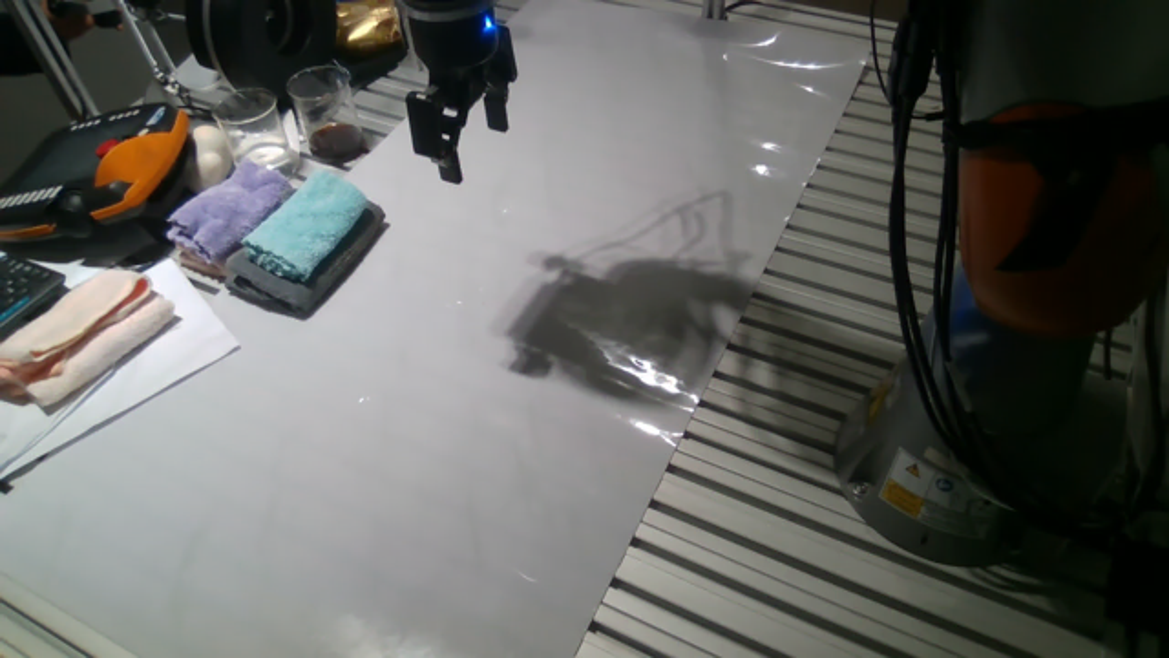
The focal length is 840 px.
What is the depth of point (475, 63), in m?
0.729
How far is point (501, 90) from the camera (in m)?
0.823
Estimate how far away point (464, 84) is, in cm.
75.6
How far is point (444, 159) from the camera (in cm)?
78.2
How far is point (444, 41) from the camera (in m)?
0.708
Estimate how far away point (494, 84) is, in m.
0.798
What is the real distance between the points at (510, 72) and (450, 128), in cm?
10.5
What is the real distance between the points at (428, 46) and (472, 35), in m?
0.040
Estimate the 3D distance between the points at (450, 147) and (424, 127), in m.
0.038
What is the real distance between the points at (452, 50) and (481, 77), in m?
0.065
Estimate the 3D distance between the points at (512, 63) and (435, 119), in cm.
13.2
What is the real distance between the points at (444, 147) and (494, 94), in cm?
9.9
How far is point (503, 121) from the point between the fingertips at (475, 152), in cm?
4.5
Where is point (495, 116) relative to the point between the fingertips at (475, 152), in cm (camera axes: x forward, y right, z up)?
1.2, 1.9, 3.9
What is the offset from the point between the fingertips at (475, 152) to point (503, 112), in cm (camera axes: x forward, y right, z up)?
0.3, 2.7, 4.1
